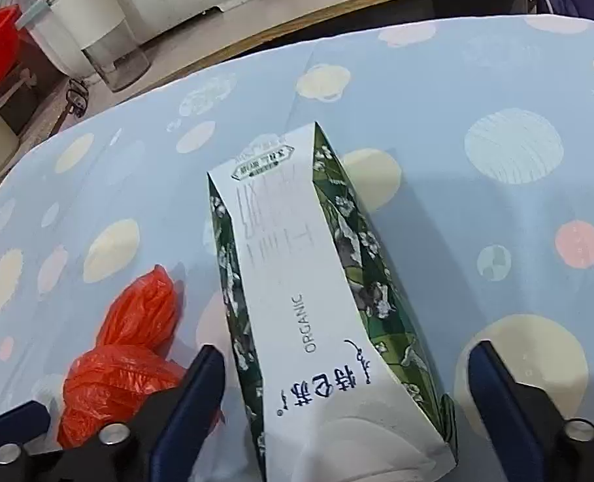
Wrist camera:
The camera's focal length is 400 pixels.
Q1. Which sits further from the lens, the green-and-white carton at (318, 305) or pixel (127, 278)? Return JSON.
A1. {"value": "pixel (127, 278)"}

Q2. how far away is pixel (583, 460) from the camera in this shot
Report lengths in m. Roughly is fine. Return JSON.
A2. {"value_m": 0.05}

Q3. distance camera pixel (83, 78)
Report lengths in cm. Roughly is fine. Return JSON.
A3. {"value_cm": 56}

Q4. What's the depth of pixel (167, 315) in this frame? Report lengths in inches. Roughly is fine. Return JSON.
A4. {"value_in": 7}

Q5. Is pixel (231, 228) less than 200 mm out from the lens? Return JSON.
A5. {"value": true}

